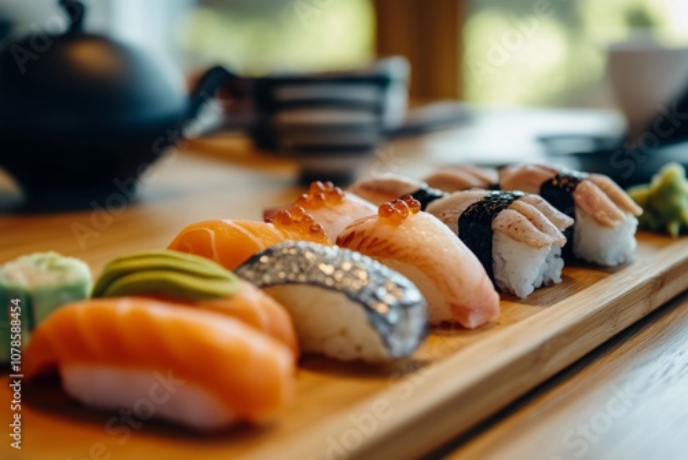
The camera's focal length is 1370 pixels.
Which of these two is further from the camera: the orange roe topping at pixel (x=297, y=222), the sushi topping at pixel (x=346, y=280)?
the orange roe topping
Estimate the camera's range to the nori seaweed strip at pixel (x=483, y=225). (in centimetres) No need to be exact.
50cm
Which would the camera see as farther away: the surface at (x=687, y=295) or the surface at (x=337, y=387)?
the surface at (x=687, y=295)
